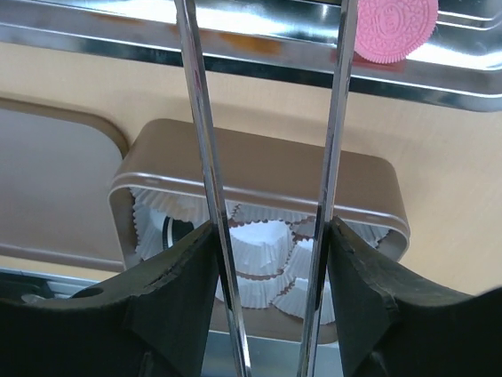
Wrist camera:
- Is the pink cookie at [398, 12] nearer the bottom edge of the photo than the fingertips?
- No.
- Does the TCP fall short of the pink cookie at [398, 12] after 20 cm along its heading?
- No.
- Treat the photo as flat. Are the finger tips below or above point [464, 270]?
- Above.
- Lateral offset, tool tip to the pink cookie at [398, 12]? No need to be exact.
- Right 6 cm.
